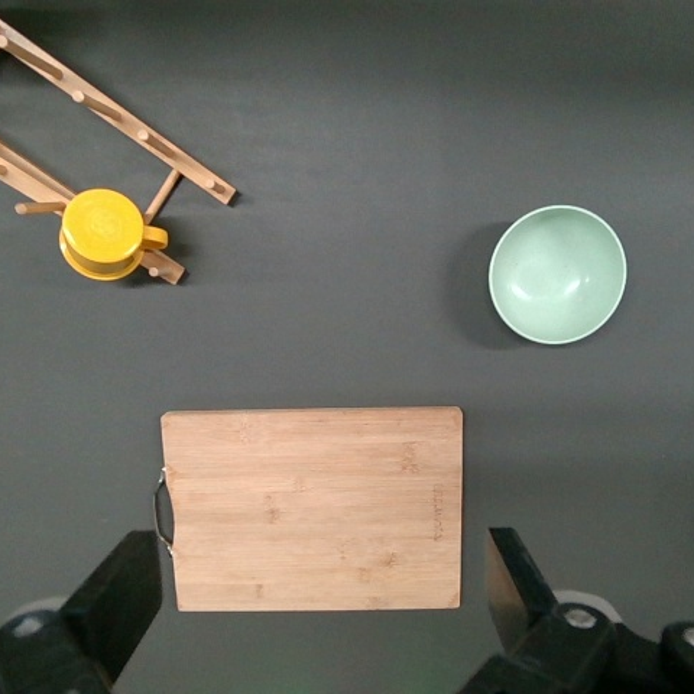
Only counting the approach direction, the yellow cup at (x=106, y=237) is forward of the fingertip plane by 338 mm.
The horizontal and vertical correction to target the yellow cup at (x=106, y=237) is 213 mm to the left and 134 mm up.
